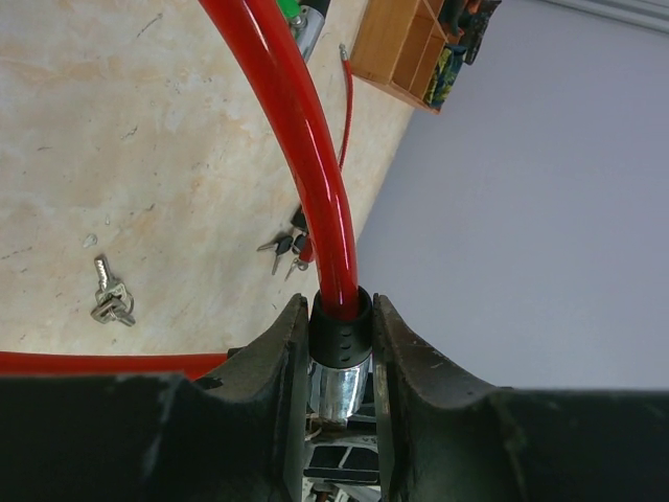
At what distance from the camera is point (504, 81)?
74.4 cm

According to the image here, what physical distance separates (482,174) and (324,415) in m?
0.70

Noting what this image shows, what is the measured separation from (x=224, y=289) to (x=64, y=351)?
16.1 cm

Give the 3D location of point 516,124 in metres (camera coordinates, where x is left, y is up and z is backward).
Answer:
(-0.323, 0.231, -0.741)

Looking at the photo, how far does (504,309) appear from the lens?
76.4 cm

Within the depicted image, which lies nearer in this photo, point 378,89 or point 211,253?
point 211,253

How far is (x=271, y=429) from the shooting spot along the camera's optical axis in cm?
6.6

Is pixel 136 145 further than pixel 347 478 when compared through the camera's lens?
No

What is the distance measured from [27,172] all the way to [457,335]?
74.2cm

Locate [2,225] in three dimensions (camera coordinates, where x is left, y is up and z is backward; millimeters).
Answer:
(153, 12, -182)

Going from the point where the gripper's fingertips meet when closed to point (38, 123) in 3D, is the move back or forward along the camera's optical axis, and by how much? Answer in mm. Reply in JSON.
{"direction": "forward", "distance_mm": 28}

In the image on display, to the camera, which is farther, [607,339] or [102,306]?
[607,339]

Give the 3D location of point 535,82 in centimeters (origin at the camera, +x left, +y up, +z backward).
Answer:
(-35.2, 30.5, -72.8)

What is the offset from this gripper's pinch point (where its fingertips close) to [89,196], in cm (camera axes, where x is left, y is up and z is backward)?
(13.5, 4.9, -6.7)

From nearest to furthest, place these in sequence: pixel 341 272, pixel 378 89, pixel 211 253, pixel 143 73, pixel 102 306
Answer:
pixel 341 272 → pixel 143 73 → pixel 102 306 → pixel 211 253 → pixel 378 89

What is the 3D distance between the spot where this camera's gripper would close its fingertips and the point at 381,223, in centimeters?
68.7

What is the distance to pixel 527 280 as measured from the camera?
29.52 inches

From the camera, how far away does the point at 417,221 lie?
805 mm

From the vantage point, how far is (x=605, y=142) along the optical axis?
0.70 metres

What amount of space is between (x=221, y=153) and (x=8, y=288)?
0.16m

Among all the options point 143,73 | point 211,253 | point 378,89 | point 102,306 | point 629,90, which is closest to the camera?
point 143,73

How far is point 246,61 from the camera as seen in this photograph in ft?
0.30

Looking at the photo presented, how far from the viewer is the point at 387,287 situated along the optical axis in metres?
0.83

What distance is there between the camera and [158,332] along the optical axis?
1.078 feet

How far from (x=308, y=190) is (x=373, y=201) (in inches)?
26.42

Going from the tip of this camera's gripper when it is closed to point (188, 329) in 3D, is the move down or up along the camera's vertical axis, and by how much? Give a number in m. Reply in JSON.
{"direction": "down", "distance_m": 0.052}

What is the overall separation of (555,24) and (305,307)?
2.690 feet
